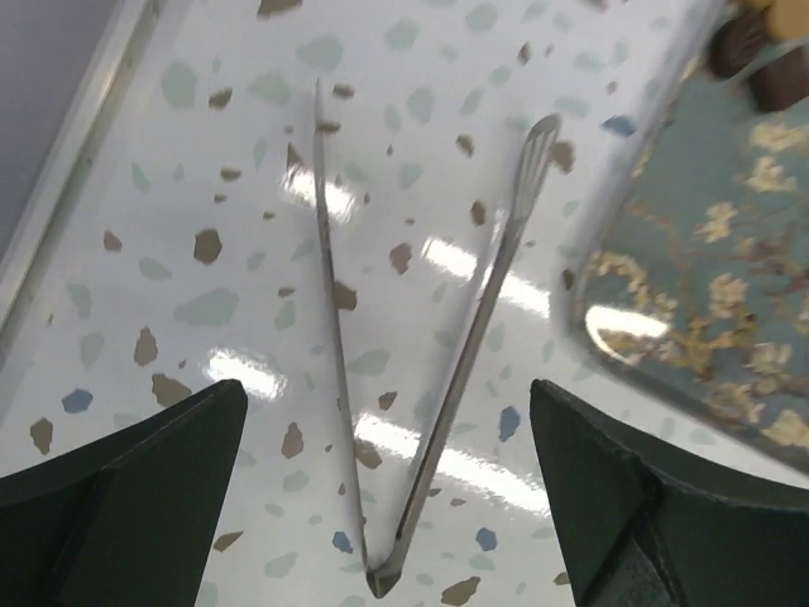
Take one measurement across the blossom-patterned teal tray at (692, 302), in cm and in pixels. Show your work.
True size: about 20.0 cm
Opposite edges: (693, 72), (693, 412)
Size in pixels = 412 - 72 = 340 px
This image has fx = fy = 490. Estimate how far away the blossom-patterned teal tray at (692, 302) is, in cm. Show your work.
Distance = focal length * true size / size in pixels = 490 * 20.0 / 340 = 28.8 cm
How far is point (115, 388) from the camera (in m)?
0.264
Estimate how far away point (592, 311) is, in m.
0.286
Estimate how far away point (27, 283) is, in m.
0.256
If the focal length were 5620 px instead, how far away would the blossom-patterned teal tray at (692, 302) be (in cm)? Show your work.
Distance = focal length * true size / size in pixels = 5620 * 20.0 / 340 = 330.6 cm
